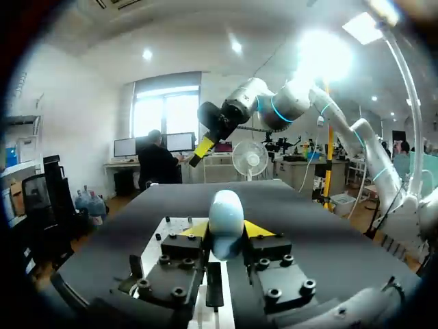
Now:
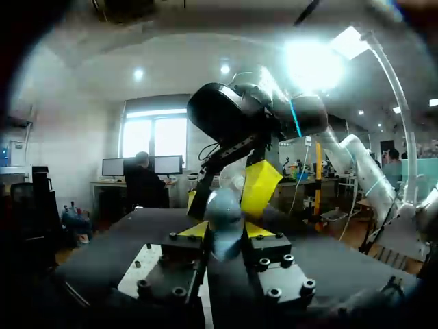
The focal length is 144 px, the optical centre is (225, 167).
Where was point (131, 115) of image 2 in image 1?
[142, 95]
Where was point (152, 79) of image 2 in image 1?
[161, 60]
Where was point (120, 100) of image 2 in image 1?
[129, 81]
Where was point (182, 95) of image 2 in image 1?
[193, 73]
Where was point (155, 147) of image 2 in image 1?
[167, 125]
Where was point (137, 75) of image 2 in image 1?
[146, 56]
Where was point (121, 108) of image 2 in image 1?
[131, 89]
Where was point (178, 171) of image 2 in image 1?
[190, 148]
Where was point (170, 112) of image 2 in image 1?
[181, 89]
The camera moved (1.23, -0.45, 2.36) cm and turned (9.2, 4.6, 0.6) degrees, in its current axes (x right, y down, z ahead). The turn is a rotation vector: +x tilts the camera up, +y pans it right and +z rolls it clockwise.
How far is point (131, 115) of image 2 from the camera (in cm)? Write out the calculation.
In image 1: (142, 95)
Lens distortion: too large to triangulate
Depth by eye ≈ 261.3 cm
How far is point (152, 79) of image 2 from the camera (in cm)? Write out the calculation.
In image 1: (161, 60)
Lens distortion: too large to triangulate
Depth by eye ≈ 200.3 cm
